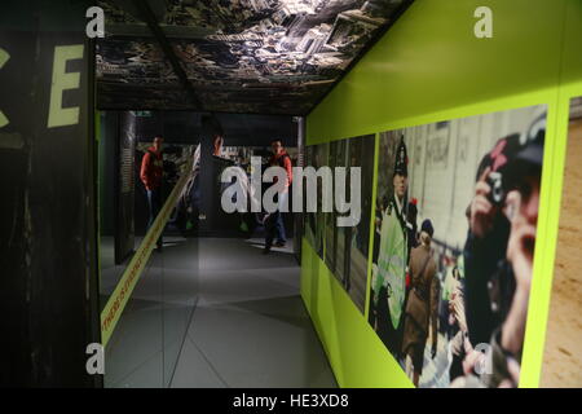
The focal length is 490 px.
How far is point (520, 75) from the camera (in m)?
1.527
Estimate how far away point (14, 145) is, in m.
1.546
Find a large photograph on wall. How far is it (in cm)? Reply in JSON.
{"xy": [457, 246], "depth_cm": 180.8}
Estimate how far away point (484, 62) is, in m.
1.696
